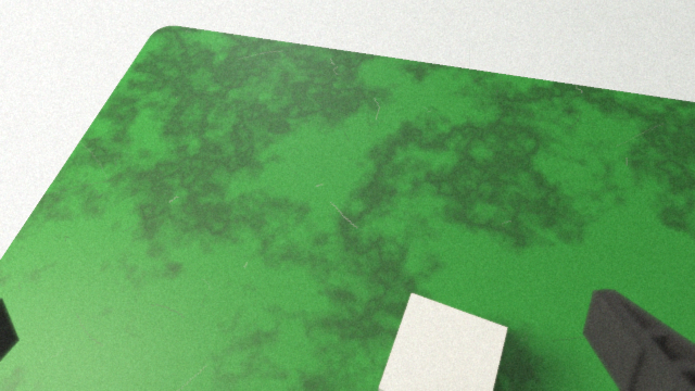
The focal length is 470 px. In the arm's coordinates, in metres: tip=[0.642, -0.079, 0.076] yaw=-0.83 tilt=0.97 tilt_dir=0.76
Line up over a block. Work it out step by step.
Block: at (443, 350)
Spot straight below the gripper: below the picture
Offset right in the picture ≈ 0.038 m
Offset up in the picture ≈ 0.012 m
Picture right, in the arm's axes = (cos(yaw), sin(yaw)) = (cos(-0.83), sin(-0.83)) = (0.675, -0.738)
Picture up, in the arm's axes = (-sin(yaw), cos(yaw)) = (0.738, 0.675)
Move = offset right · picture right + offset up · picture up = 0.038 · (0.675, -0.738) + 0.012 · (0.738, 0.675) = (0.035, -0.020) m
New position = tip + move = (0.642, -0.079) + (0.035, -0.020) = (0.677, -0.099) m
Length of the move = √(0.035² + (-0.020)²) = 0.040 m
Lined up before the move (within 0.02 m)? 0.040 ≥ 0.02, so no
